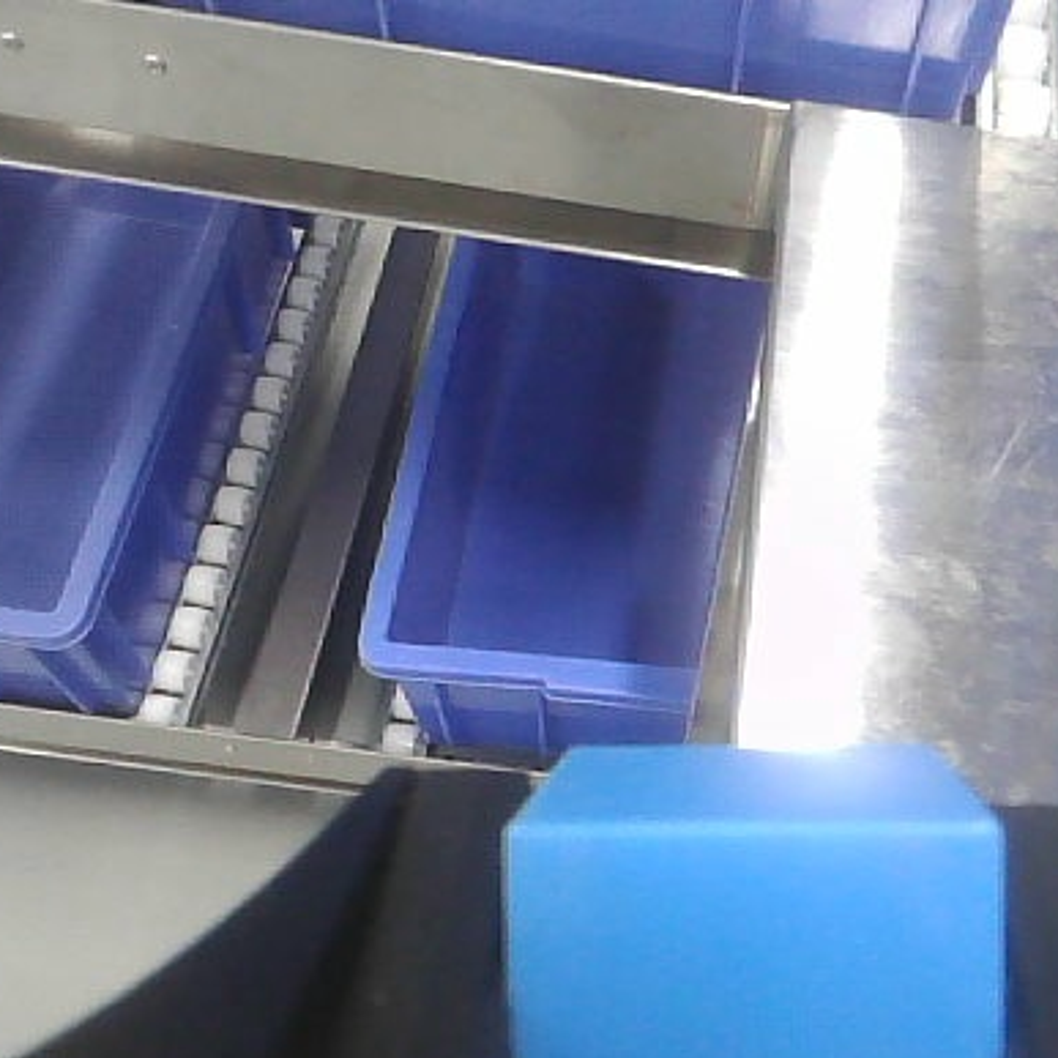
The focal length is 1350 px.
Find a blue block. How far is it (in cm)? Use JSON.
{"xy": [755, 936], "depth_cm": 8.7}
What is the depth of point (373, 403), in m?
1.161
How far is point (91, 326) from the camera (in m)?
1.154
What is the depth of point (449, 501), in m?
0.962
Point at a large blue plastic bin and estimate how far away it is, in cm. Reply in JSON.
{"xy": [69, 326], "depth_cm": 115.1}
